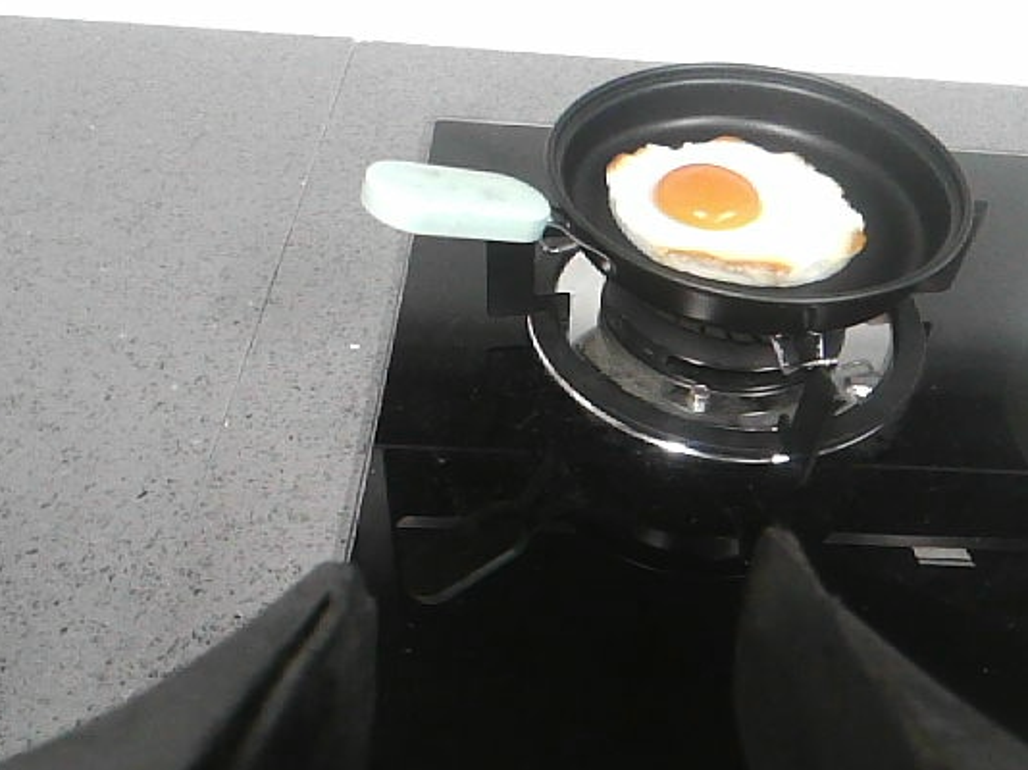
- the pale green handle end-to-end length (meters): 0.062
- more remote of the fried egg and the pale green handle: fried egg
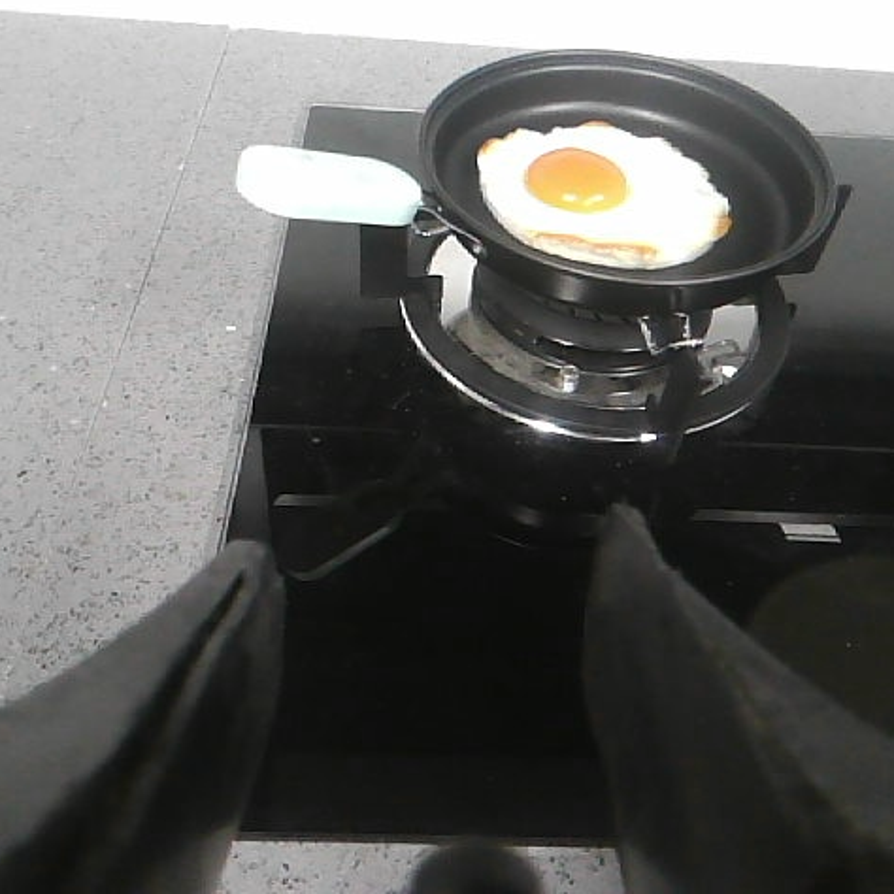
- more remote of the fried egg and the pale green handle: fried egg
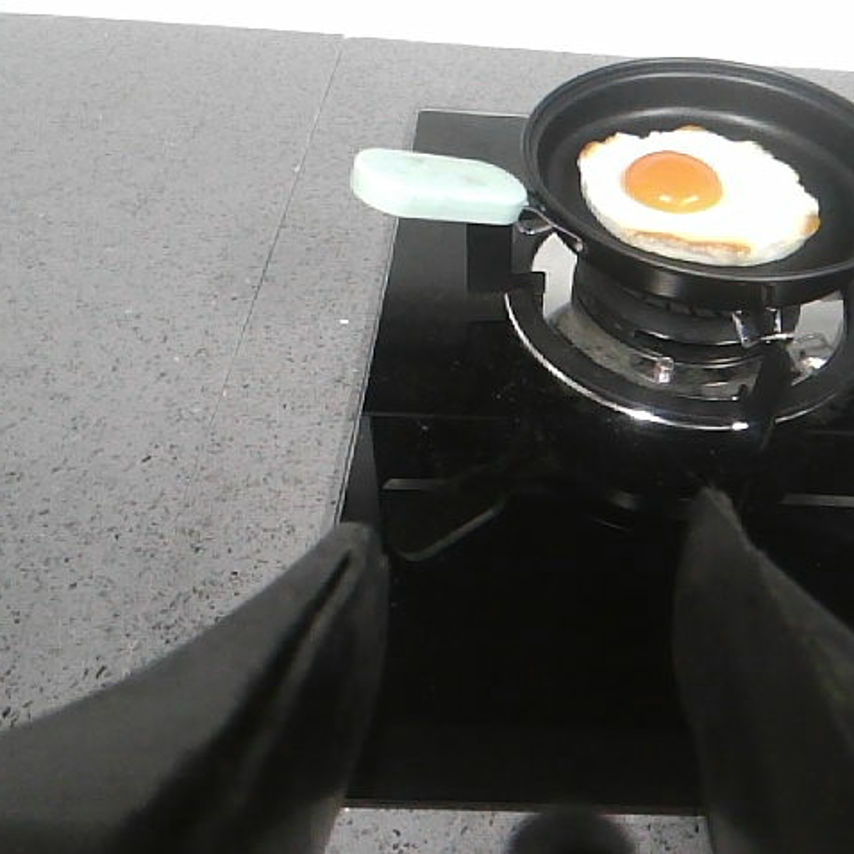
- more remote of the fried egg and the pale green handle: fried egg
